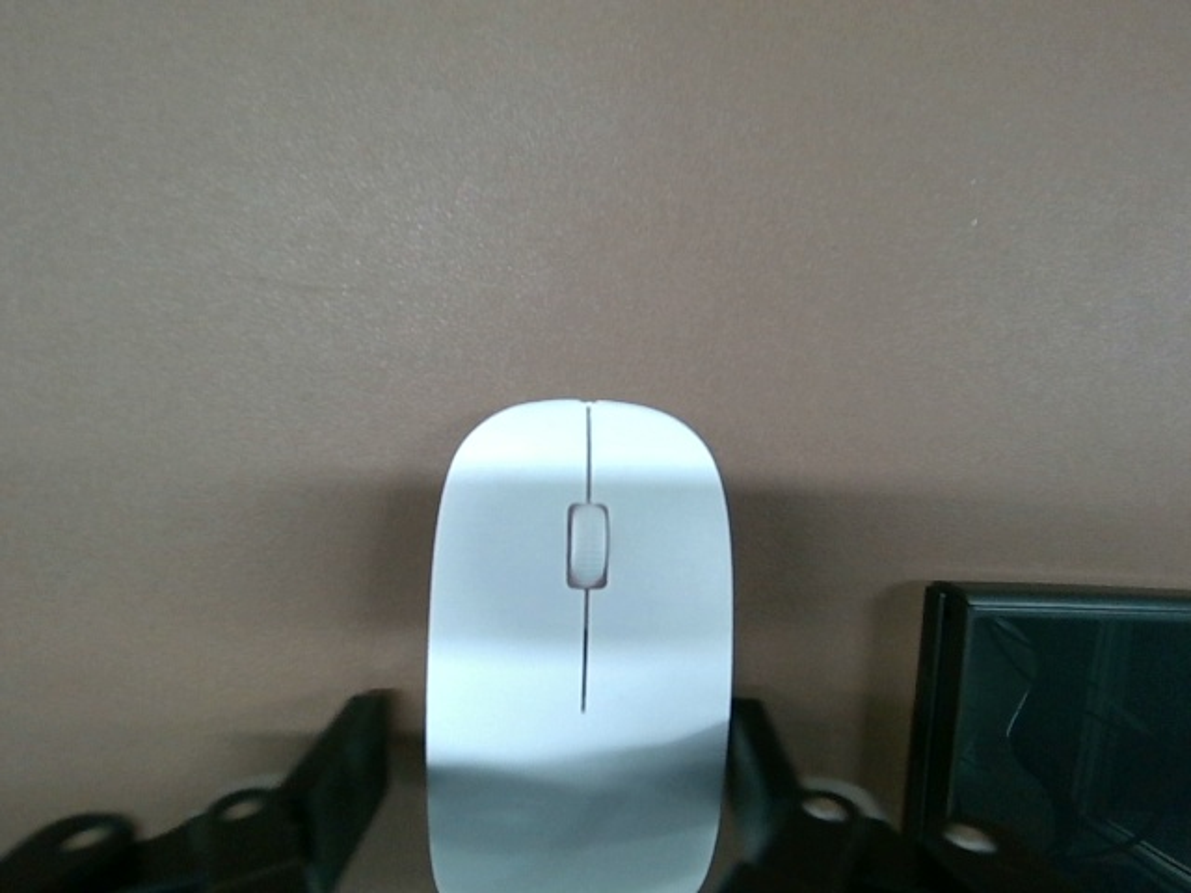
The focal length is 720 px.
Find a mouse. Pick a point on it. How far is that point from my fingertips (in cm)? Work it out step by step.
Where the fingertips would meet: pixel (556, 727), depth ≈ 16.4 cm
Mouse: pixel (581, 652), depth ≈ 13.7 cm
Ahead = object depth - fingertip depth = 13.7 - 16.4 = -2.7 cm
Right of the fingertips ≈ 0.7 cm
Down from the fingertips ≈ -2.5 cm
Distance = sqrt(ahead^2 + right^2 + down^2) = sqrt((-2.7)^2 + 0.7^2 + (-2.5)^2) = 3.7 cm
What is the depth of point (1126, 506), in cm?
16.6
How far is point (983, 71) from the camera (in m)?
0.15
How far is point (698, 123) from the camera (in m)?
0.15
